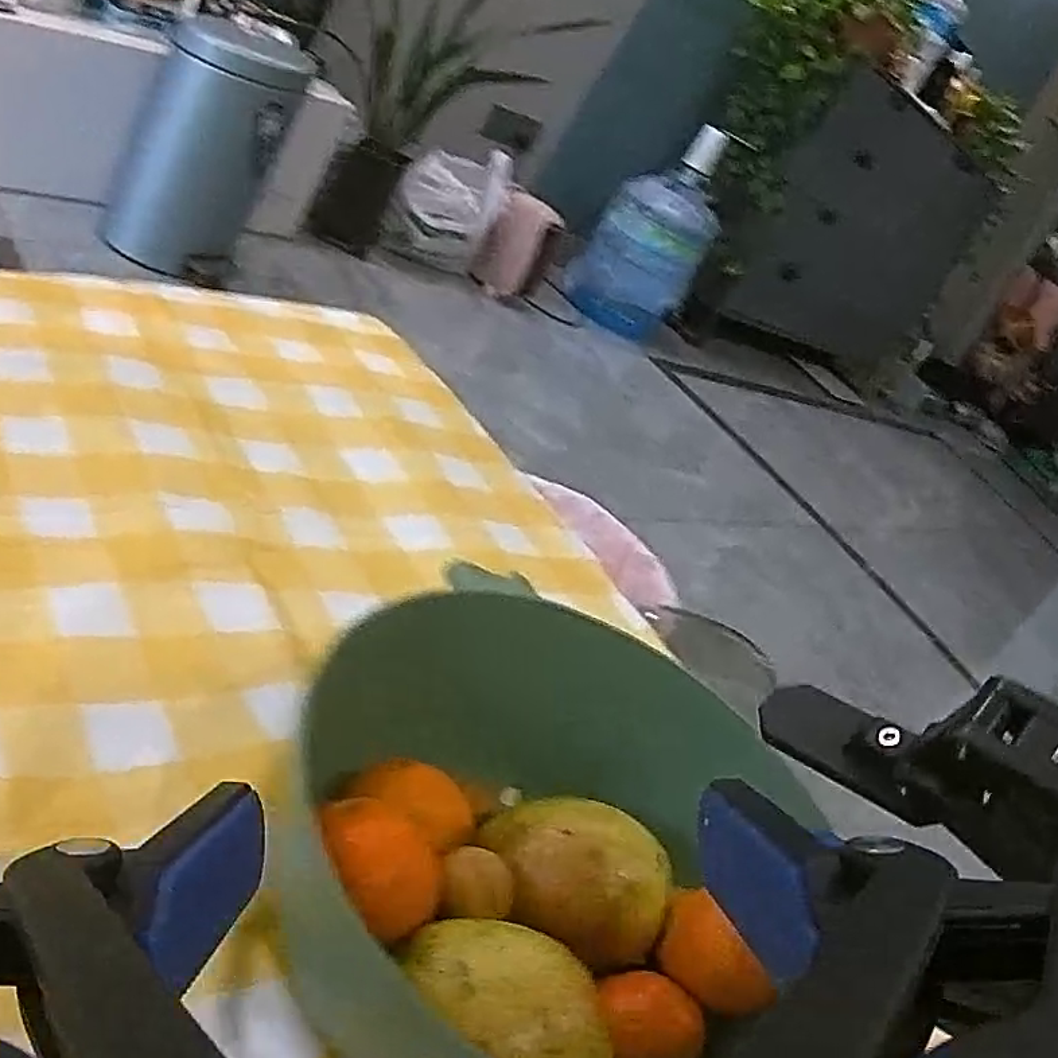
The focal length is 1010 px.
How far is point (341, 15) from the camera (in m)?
1.878
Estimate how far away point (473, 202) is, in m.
2.113
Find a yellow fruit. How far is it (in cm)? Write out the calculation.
Pixel: (591, 874)
Edges: (493, 817), (662, 925)
Apparent span = √((662 - 493)² + (925 - 817)²) = 201 px
True span ≈ 6.4 cm
Distance = focal length × true span / apparent span = 1010 × 6.4 / 201 = 32.2 cm
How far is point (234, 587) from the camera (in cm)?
39.9
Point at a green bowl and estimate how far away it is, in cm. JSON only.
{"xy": [493, 685], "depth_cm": 34.9}
